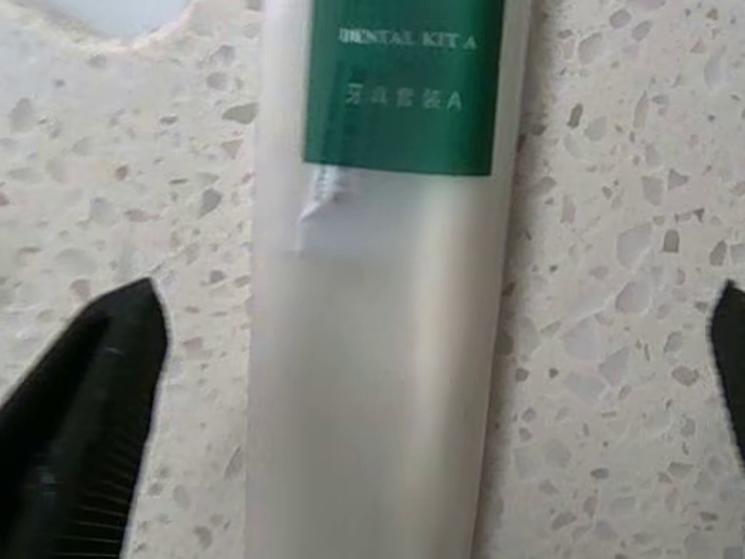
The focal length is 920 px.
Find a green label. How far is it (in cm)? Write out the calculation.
Pixel: (405, 43)
Edge pixels: (310, 56), (499, 67)
Span in pixels = √((499 - 310)² + (67 - 56)²) = 189 px
Physical span ≈ 2.6 cm
Distance = focal length · physical span / span in pixels = 920 · 2.6 / 189 = 12.7 cm
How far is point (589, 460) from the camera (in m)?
0.15
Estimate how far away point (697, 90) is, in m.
0.13
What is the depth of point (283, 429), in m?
0.14
